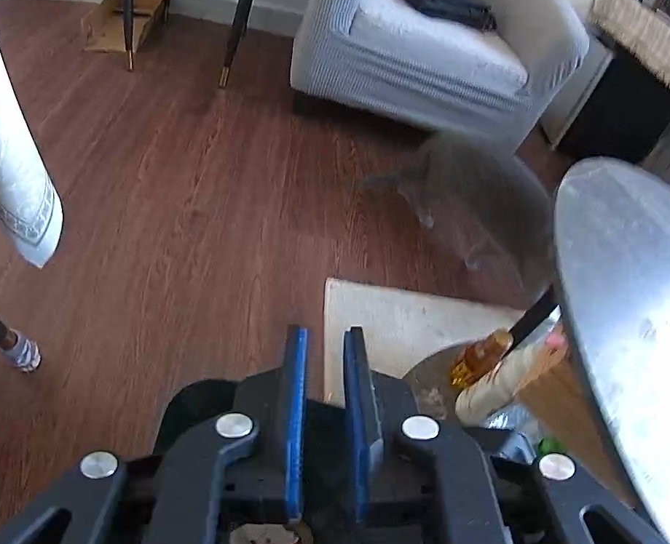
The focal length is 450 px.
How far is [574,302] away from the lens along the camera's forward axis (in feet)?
0.839

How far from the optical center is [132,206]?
84.0 centimetres

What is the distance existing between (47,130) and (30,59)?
41.9 cm

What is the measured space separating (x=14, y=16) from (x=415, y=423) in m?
1.899

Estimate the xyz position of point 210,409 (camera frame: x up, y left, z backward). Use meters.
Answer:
(-0.143, 0.125, -0.431)

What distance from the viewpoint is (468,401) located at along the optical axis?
1.969 ft

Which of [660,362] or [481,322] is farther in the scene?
[481,322]

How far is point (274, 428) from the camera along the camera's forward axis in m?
0.090

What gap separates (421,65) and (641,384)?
93.2 cm

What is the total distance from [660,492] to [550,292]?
39.5 centimetres

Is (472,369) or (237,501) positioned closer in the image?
(237,501)

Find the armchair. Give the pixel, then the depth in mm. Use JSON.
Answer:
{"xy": [438, 80], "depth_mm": 1002}

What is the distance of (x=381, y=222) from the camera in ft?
3.362

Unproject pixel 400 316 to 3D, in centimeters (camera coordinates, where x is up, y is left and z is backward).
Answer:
(-8.8, -12.8, -87.6)

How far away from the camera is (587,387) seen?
22.4cm

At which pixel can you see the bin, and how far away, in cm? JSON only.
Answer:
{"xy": [189, 399], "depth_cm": 40.1}

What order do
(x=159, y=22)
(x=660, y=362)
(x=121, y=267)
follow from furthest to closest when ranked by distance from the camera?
(x=159, y=22) > (x=121, y=267) > (x=660, y=362)

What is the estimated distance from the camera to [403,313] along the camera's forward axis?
880 millimetres

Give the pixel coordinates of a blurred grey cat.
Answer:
(473, 196)

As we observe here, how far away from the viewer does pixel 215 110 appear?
1102 mm
